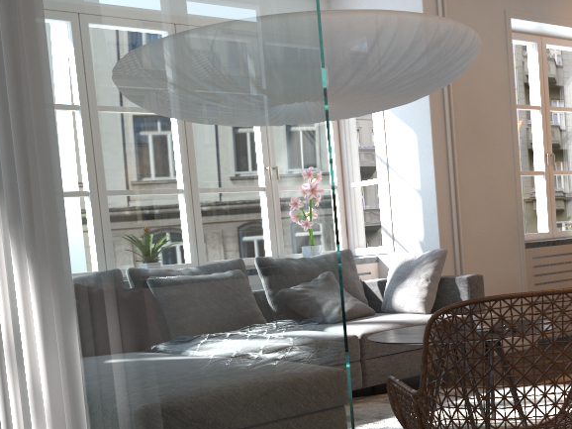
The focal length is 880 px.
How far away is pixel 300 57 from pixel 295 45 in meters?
0.03

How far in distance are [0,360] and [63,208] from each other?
732 millimetres

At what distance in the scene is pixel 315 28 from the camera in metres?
1.78

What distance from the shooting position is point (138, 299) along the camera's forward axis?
7.92ft

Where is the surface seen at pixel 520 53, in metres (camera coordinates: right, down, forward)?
(13.59, -9.24, 52.42)

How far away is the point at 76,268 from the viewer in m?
2.71

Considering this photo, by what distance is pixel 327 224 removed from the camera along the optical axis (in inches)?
69.8

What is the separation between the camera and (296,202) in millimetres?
1850

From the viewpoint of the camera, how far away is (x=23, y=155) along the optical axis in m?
2.69

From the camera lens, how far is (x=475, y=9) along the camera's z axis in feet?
21.5

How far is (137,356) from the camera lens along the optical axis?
244 centimetres

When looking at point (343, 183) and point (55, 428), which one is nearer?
point (55, 428)

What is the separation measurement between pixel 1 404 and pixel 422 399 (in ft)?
4.82

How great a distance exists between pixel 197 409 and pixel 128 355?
371 mm

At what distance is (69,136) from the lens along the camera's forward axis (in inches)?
106

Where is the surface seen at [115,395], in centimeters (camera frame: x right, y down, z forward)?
(-51, 53, 256)

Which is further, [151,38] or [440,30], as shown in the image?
[440,30]

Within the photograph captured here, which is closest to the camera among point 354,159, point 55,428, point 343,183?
point 55,428

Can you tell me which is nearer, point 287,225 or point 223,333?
point 287,225

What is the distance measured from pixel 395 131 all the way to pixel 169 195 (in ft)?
14.4

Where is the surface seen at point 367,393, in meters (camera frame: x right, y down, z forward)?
(0.49, 1.08, 5.21)

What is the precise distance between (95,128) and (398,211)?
4142 millimetres

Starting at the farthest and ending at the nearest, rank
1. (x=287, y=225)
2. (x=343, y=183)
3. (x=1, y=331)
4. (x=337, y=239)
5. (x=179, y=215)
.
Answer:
(x=343, y=183) > (x=1, y=331) > (x=179, y=215) > (x=287, y=225) > (x=337, y=239)
